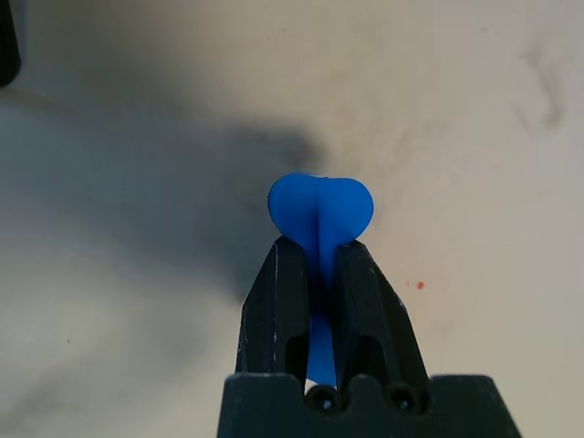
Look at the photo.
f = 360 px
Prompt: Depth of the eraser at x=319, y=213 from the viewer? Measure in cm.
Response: 10.9 centimetres

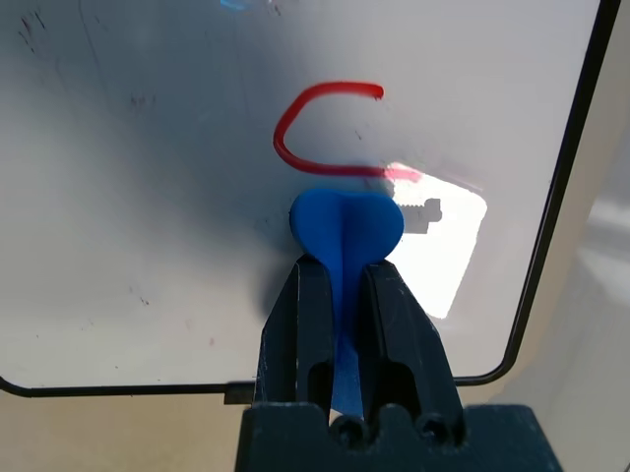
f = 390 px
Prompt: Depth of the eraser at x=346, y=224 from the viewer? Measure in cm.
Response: 11.4 centimetres

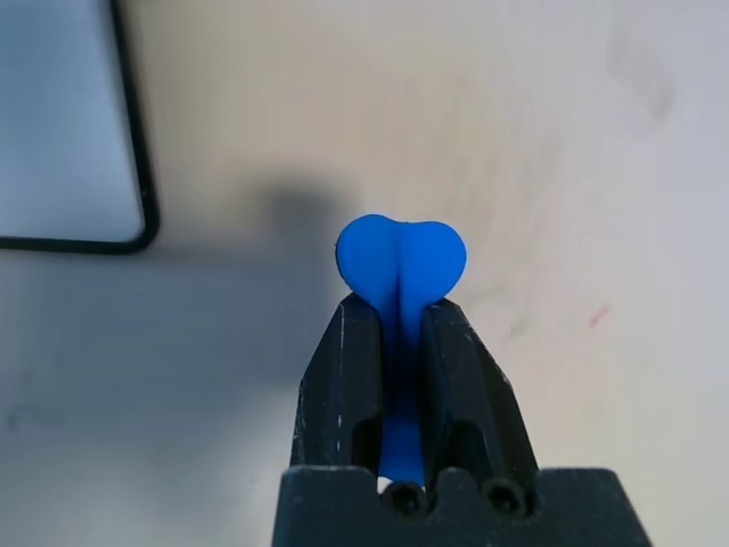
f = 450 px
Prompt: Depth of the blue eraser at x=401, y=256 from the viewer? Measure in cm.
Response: 11.2 centimetres

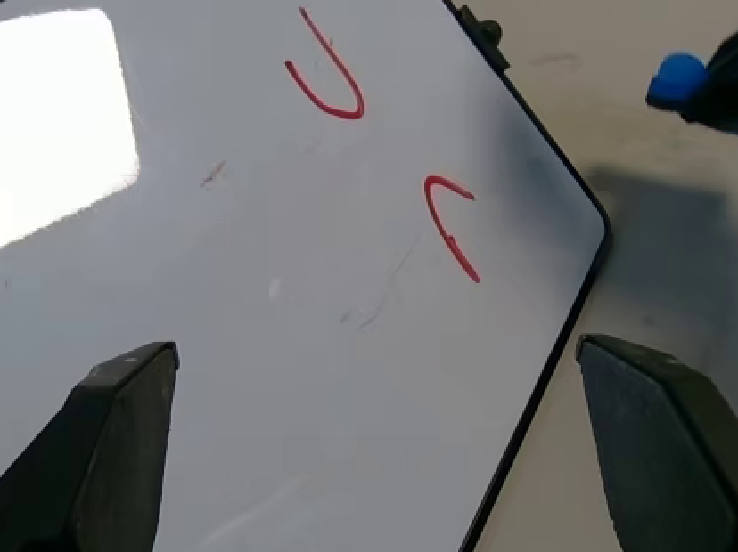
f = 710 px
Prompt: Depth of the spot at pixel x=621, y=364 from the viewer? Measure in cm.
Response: 10.7 centimetres

